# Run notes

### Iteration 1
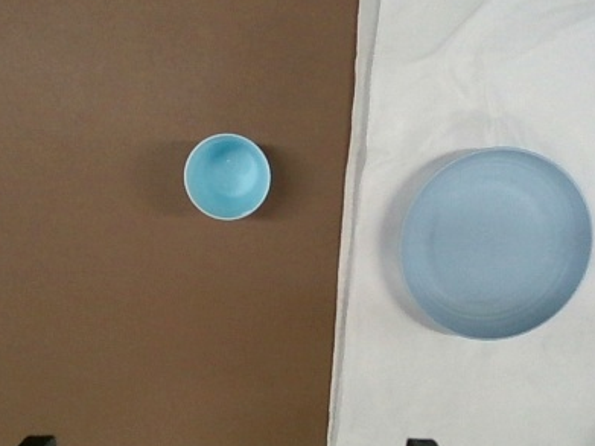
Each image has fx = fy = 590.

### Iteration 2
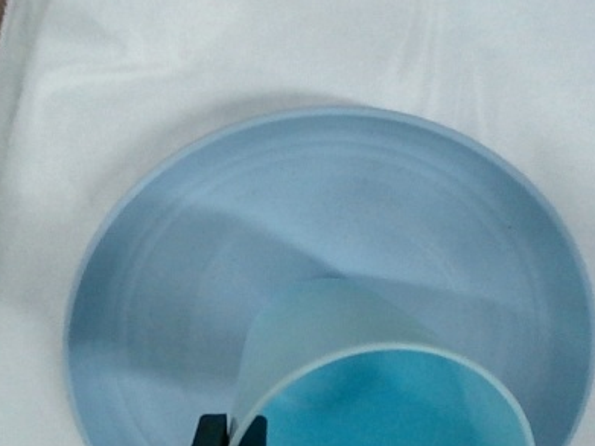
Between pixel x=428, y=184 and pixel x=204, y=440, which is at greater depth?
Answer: pixel x=428, y=184
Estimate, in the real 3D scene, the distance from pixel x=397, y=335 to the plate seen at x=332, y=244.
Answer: 7.5 centimeters
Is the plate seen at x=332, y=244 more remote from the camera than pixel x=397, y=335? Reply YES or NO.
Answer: YES
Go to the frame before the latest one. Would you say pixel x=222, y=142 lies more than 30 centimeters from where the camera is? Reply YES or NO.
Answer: YES
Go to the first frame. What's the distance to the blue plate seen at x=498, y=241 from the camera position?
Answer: 62.1 centimeters
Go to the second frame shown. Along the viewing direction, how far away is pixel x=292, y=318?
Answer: 19.0 centimeters
